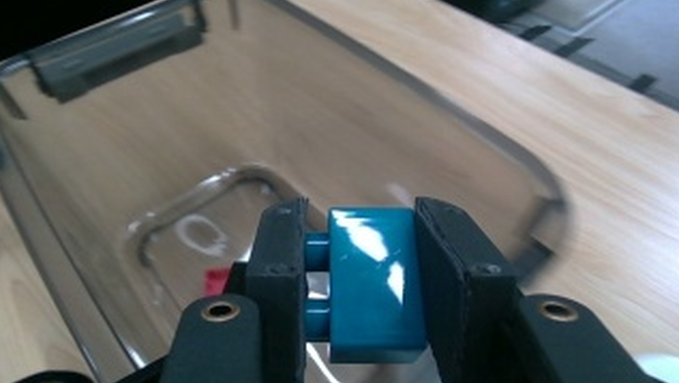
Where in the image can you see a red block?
(215, 279)

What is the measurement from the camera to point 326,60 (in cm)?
24.9

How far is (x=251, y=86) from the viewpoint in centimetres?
31.1

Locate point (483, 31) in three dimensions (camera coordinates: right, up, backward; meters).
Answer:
(0.144, 0.161, -0.478)

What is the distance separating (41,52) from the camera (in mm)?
229

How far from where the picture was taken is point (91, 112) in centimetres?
25.8

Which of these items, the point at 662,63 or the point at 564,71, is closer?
the point at 564,71

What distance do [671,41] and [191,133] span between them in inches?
72.60

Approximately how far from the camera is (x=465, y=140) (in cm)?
19.7

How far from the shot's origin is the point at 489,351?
70mm

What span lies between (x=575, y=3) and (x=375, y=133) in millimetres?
1886

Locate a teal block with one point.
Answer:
[373,279]

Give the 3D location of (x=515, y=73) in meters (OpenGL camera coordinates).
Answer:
(0.159, 0.106, -0.431)

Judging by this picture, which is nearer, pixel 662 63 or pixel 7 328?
pixel 7 328

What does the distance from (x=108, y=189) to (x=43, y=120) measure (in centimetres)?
6.5

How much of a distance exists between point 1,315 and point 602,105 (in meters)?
0.471

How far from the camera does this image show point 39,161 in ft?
0.764

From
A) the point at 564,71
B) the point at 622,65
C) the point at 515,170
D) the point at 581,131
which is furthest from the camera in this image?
the point at 622,65

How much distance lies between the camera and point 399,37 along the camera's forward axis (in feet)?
1.547
